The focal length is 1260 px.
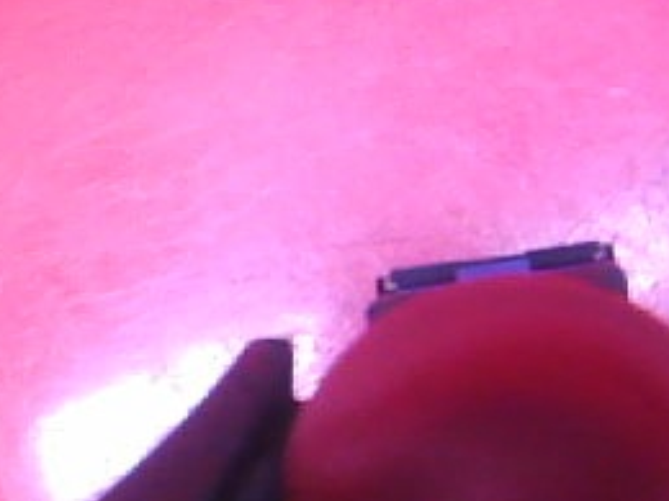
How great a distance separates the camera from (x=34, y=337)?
8.10 inches

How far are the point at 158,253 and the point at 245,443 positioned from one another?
10.6cm

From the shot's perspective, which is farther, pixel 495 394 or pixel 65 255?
pixel 65 255

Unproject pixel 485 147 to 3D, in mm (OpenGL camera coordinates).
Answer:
(24, 16, -200)

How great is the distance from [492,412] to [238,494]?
2.0cm

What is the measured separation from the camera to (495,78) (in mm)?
201

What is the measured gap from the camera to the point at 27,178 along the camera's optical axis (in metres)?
0.208

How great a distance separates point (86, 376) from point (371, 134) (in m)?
0.057

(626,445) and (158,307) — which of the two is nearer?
(626,445)

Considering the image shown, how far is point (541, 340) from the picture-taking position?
0.322 feet

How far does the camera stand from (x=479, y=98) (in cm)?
20.1

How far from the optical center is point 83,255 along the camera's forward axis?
0.206 meters

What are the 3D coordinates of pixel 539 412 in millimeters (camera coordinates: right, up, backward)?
(15, -12, -95)

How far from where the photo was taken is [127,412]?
0.203m

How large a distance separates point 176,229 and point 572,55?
69mm

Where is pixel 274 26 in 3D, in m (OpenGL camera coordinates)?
(-0.010, 0.036, -0.206)

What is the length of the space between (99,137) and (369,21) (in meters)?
0.046

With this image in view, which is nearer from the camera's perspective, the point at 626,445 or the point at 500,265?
the point at 626,445

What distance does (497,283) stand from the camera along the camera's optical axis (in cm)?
10.5

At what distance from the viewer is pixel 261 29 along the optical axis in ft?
0.675
